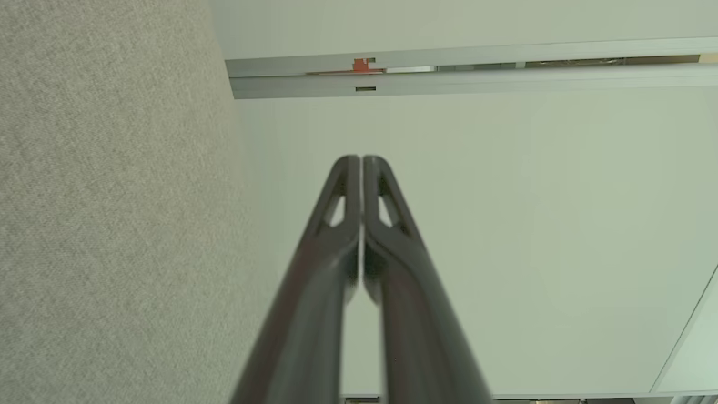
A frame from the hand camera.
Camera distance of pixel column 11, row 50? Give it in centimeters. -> Somewhere near 16 centimeters.
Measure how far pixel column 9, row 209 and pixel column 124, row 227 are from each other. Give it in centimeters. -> Somewhere around 7 centimeters.
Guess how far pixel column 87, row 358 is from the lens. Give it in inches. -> Roughly 9 inches.
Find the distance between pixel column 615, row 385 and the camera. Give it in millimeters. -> About 1253 millimeters.
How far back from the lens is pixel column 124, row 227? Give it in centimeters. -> I'd say 24 centimeters.
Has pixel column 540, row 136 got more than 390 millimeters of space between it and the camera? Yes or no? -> yes
